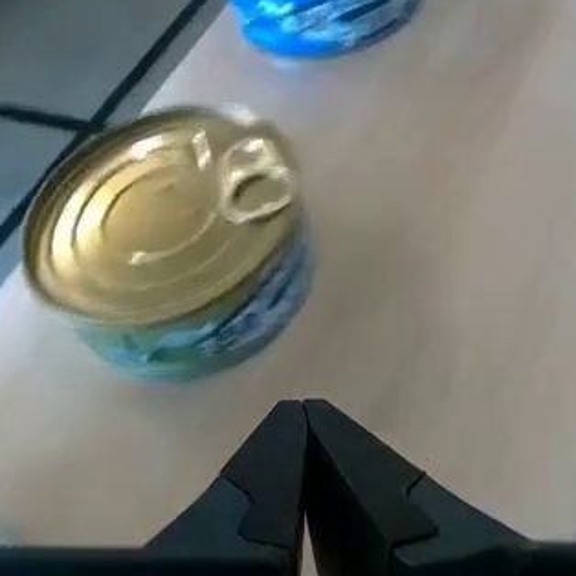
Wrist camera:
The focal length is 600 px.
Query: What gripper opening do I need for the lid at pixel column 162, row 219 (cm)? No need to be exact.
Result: Just about 8 cm.
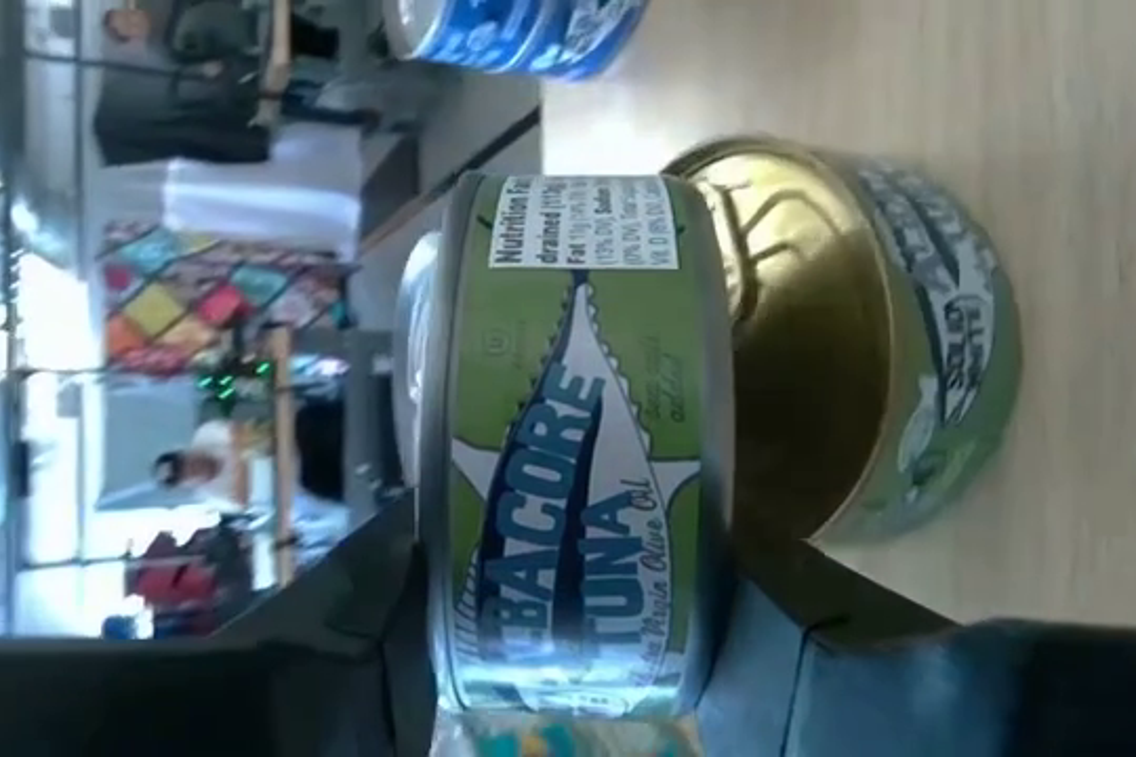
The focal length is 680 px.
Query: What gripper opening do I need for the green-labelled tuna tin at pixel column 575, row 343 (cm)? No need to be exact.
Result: Just about 4 cm.
